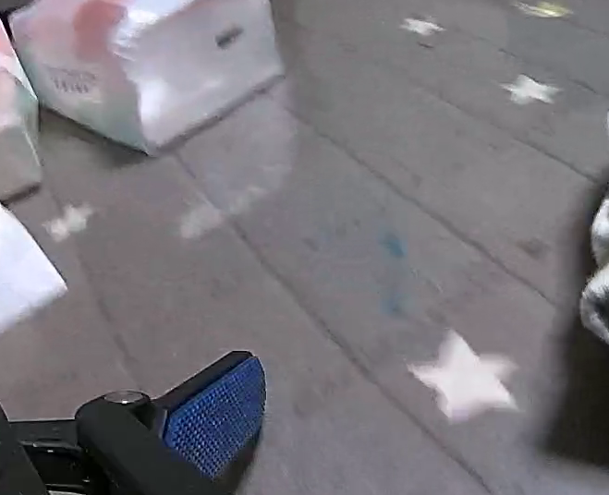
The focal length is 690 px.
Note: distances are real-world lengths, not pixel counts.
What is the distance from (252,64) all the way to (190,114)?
0.04m

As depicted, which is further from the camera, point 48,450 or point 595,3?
point 595,3

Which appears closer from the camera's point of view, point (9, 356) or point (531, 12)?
point (9, 356)

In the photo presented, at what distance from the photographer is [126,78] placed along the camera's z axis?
278 millimetres

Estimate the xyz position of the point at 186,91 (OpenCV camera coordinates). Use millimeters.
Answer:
(-54, -67, 298)

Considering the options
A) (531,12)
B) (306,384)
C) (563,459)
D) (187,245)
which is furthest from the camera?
(531,12)

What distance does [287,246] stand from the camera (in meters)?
0.23

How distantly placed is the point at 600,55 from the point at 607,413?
0.22 m

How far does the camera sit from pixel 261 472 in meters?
0.17

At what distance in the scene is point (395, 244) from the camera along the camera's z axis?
0.22 m

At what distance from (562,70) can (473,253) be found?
139mm

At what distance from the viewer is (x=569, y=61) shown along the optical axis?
12.08 inches

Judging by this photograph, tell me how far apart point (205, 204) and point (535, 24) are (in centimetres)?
21.3

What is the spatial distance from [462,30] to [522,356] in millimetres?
230

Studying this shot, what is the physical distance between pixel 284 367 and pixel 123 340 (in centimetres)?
5.5

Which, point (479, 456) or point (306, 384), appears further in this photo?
point (306, 384)

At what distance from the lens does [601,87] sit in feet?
0.93

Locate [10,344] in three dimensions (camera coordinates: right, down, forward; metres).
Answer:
(-0.102, 0.034, 0.219)

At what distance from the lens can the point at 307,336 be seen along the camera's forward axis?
19.8 cm

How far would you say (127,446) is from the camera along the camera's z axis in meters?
0.09

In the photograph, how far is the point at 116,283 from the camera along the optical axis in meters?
0.23

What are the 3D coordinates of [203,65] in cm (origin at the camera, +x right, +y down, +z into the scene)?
(-4.8, -8.0, 30.1)

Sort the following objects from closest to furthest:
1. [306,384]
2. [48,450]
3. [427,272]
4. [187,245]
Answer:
[48,450], [306,384], [427,272], [187,245]
